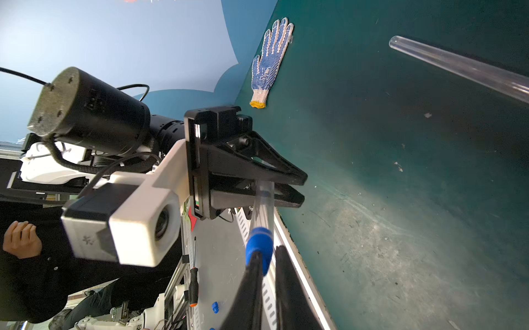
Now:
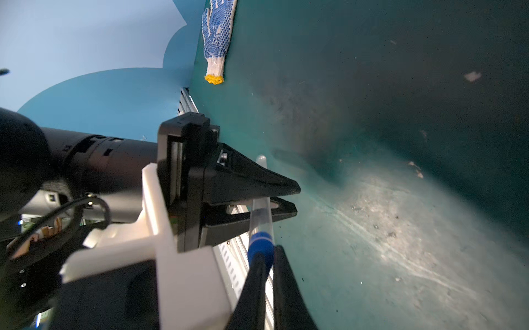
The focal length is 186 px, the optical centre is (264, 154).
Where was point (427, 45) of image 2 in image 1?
[406, 96]
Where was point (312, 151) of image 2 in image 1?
[332, 157]
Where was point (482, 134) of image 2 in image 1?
[433, 146]
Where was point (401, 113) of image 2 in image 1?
[391, 133]
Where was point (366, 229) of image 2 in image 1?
[367, 207]
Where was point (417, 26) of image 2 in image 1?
[401, 86]
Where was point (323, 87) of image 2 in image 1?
[343, 116]
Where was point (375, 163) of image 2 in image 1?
[374, 164]
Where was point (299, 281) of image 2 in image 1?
[315, 254]
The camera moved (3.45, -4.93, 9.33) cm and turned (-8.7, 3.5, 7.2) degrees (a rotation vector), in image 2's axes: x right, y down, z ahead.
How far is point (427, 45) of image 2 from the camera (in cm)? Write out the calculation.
In image 1: (406, 96)
Lens distortion: small, but non-square pixels can throw off triangulation
Depth ≈ 12.6 cm
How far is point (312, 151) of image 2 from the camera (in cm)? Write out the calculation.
In image 1: (332, 157)
Lens distortion: small
Without the rotation = (332, 157) rotated by (8.7, -3.5, -7.2) degrees = (318, 121)
Shift in y = 121 − 151 = -30 px
Pixels from centre = 121 − 154 = -33 px
Depth = (focal length × move down − pixels from centre × move ahead) / shift = (186 × (-4.93) − (-33) × 9.33) / (-30) = (-916.98 − (-307.89)) / (-30) = -609.09 / (-30) = 20.3 cm
